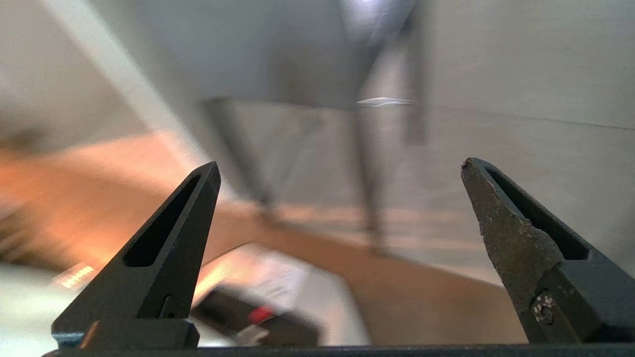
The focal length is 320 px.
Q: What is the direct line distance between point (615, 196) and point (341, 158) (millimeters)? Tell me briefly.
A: approx 762 mm
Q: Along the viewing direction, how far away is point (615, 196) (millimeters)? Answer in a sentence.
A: It's roughly 835 mm from the lens.
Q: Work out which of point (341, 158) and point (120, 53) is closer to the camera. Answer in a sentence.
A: Point (120, 53) is nearer.
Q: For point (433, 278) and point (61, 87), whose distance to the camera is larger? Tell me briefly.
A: Point (61, 87).
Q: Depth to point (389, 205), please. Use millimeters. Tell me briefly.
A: Depth: 966 mm.
